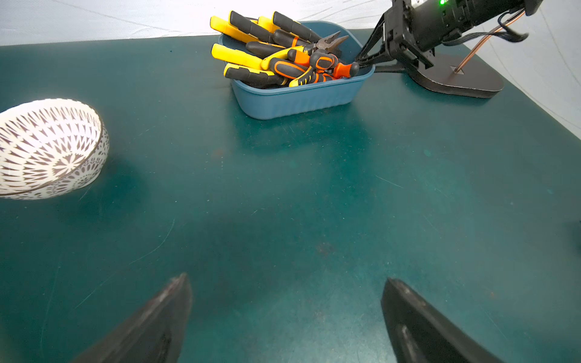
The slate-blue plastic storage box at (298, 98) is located 10.6 inches from the end effector's fingertips.
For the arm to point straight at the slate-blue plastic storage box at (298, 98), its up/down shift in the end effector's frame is 1.8 inches up.
